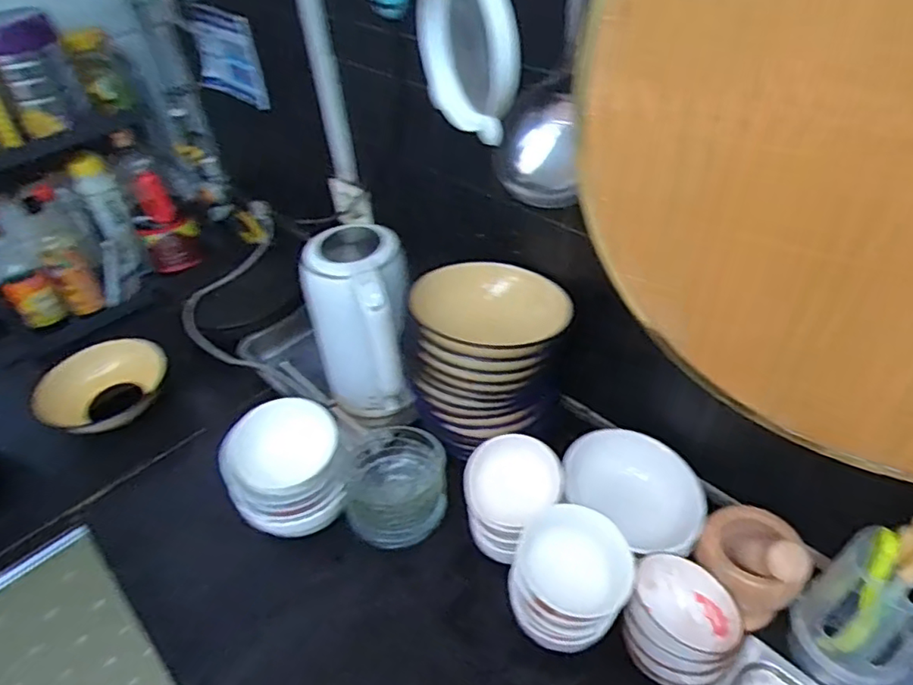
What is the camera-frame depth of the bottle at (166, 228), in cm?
118.6
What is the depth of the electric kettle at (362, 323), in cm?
88.2
